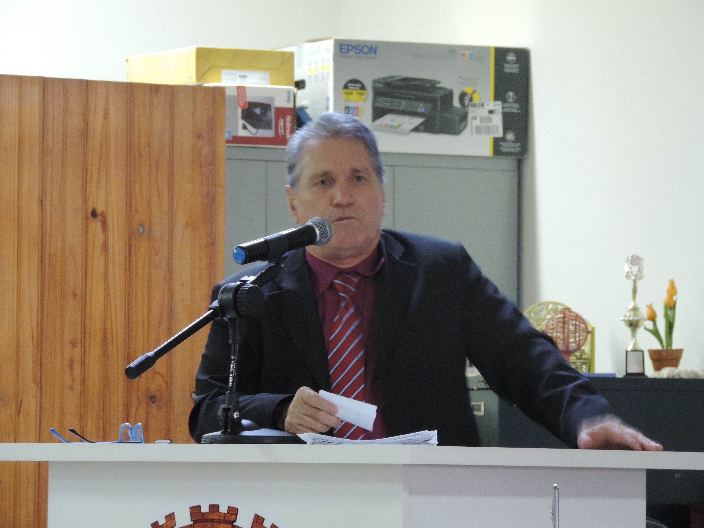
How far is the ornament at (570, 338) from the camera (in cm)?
1278.0
